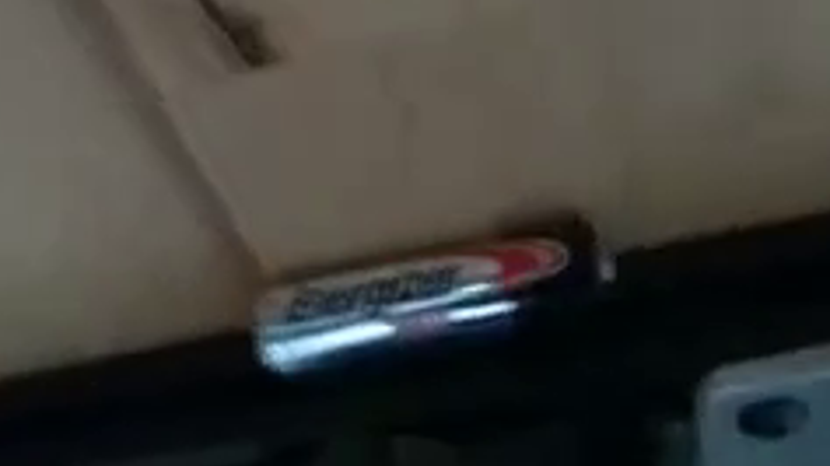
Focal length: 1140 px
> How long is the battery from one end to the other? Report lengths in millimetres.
~50 mm.
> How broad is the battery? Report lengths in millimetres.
~12 mm.
